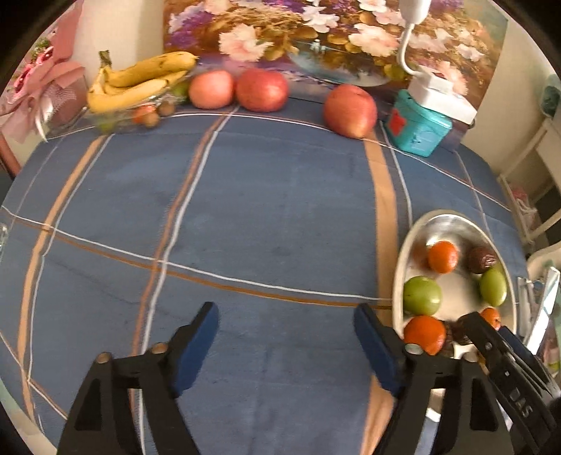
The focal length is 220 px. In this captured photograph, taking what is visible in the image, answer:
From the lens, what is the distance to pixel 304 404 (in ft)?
0.434

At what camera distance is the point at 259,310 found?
160mm

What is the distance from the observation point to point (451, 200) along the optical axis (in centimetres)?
23.9

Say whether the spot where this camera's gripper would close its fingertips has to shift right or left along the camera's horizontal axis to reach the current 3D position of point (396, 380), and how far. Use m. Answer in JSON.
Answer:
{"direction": "right", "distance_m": 0.039}

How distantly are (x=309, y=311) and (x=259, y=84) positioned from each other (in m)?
0.279

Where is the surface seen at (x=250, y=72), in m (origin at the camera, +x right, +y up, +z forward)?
(-0.046, 0.242, 0.226)

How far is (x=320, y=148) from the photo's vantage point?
9.38 inches

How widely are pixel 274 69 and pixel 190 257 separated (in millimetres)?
310

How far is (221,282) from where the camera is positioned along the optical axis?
166 mm

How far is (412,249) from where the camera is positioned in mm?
179

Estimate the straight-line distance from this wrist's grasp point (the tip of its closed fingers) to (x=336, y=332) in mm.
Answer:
62

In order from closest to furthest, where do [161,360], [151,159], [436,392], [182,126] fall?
[161,360]
[436,392]
[151,159]
[182,126]

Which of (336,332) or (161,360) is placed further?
(336,332)

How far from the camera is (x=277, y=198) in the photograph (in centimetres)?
20.2

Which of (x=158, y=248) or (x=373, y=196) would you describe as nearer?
(x=158, y=248)

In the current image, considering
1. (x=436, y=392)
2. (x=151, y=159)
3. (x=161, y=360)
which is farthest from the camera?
(x=151, y=159)

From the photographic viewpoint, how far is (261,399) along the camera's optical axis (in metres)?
0.132

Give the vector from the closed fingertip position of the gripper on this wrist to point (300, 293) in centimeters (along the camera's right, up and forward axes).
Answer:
(1.3, -0.4, 3.9)

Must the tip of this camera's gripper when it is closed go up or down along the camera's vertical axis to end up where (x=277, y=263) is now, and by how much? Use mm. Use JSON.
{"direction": "up", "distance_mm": 21}

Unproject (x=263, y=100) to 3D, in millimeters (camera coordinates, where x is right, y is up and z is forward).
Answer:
(-27, 196, 242)

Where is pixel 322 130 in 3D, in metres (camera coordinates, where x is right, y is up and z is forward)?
(0.052, 0.155, 0.257)

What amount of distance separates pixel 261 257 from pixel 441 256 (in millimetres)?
177

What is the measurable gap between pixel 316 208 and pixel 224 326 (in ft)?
0.436

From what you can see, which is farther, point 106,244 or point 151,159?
point 151,159

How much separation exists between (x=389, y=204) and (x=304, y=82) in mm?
240

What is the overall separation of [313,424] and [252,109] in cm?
36.8

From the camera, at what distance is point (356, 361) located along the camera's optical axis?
0.492 ft
